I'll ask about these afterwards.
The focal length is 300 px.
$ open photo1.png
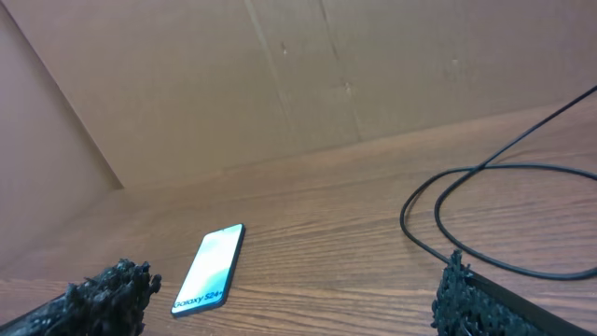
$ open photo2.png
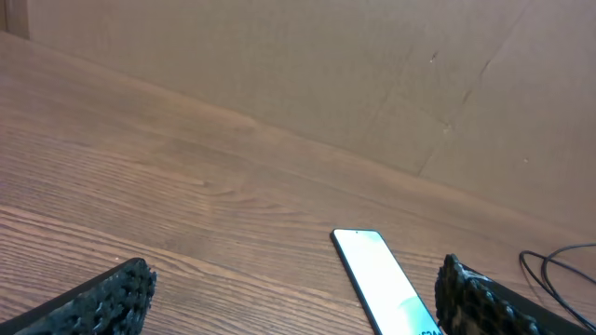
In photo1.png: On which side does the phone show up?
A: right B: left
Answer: B
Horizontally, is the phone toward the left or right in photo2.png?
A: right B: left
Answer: A
